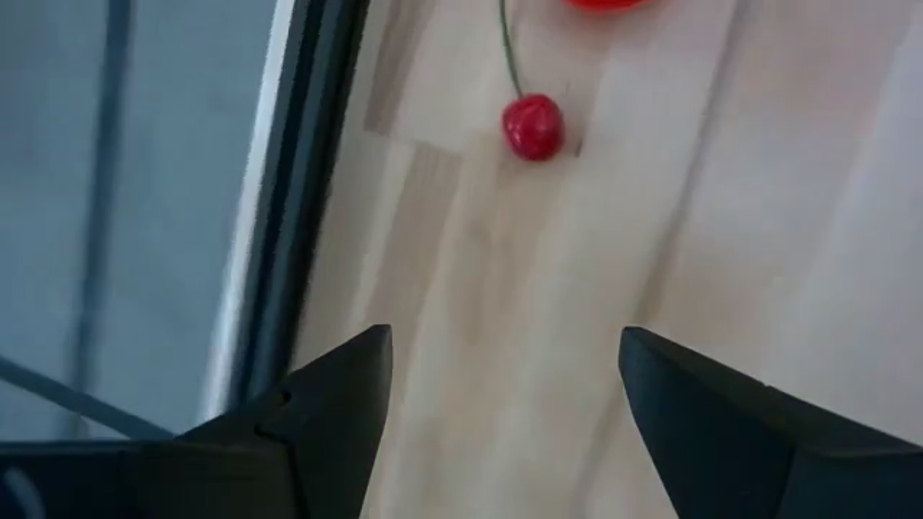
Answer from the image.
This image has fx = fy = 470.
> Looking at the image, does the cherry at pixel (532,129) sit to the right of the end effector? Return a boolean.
true
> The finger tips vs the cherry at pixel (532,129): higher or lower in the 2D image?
lower
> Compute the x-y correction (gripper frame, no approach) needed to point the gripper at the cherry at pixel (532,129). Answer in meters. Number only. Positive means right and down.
(0.013, -0.044)
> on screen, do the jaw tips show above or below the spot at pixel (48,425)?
above
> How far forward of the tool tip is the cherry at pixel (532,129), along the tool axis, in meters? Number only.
0.070
